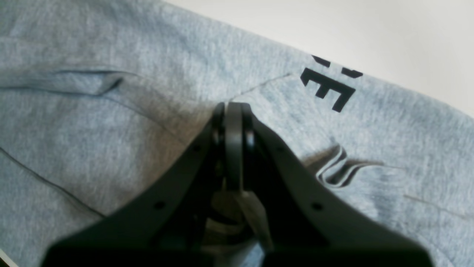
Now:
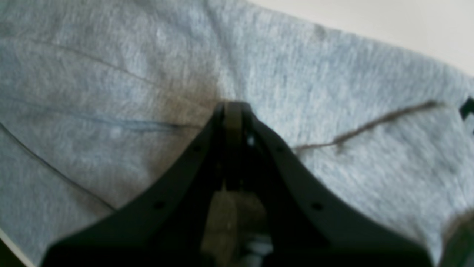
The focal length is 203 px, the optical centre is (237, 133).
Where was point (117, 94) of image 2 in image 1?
[88, 100]
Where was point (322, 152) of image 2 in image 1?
hidden
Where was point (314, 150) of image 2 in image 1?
hidden
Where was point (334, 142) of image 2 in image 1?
hidden
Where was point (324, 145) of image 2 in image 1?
hidden
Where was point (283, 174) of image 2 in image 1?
on the gripper
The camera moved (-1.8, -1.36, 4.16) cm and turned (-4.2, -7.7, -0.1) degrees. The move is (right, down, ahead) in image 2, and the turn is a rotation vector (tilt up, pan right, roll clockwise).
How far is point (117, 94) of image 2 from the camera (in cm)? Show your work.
Same point in image 1: (88, 100)
Lens distortion: small
Without the rotation = (88, 100) rotated by (4.2, 7.7, 0.1) degrees = (125, 88)
Parallax in x = 125 - 117 = 8 px, too small to triangulate
Estimated depth ~ 14.1 cm
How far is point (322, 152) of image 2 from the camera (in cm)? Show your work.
Same point in image 1: hidden, so can't triangulate
Estimated depth ~ 12.7 cm
